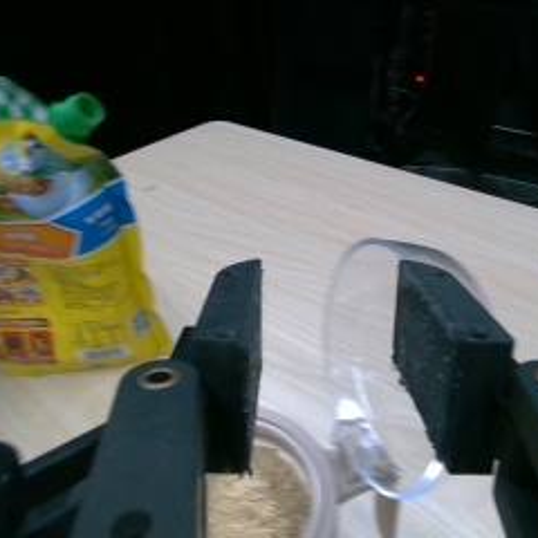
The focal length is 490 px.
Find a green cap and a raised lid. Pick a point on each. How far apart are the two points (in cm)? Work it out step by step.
Green cap: pixel (77, 110), depth ≈ 24.4 cm
Raised lid: pixel (364, 337), depth ≈ 18.6 cm
Gap in the image plane ≈ 17.2 cm
Depth gap = 24.4 − 18.6 = 5.8 cm
Distance = √(gap in the image plane² + depth gap²) = √(17.2² + 5.8²) = 18.2 cm
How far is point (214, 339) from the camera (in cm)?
7.3
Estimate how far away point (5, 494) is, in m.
0.054
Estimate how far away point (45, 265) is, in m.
0.293
